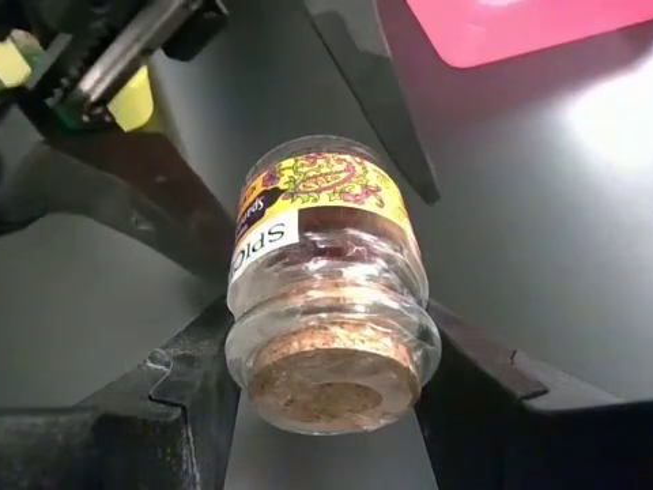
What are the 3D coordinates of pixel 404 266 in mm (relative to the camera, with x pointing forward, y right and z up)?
(85, 14, -4)

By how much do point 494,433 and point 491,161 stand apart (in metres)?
0.30

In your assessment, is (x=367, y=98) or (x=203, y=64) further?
(x=203, y=64)

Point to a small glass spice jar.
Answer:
(324, 259)

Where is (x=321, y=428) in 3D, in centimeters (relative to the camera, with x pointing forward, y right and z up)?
(8.7, -0.1, -3.6)

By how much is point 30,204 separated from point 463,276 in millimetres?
253

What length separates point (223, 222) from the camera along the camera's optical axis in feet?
0.44

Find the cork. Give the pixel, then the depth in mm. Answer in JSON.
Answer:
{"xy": [324, 379], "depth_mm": 75}

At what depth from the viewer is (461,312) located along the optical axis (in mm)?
289

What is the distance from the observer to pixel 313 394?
78mm

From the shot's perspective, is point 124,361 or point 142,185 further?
point 124,361

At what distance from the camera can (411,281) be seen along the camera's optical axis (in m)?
0.08

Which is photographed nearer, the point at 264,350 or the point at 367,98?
the point at 264,350

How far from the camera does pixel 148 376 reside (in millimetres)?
65

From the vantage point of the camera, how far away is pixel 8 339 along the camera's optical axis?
0.25 metres

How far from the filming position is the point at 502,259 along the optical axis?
0.31 metres

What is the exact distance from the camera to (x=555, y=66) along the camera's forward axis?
1.234 feet

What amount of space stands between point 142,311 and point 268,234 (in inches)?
8.37

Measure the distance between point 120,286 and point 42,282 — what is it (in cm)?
5.0
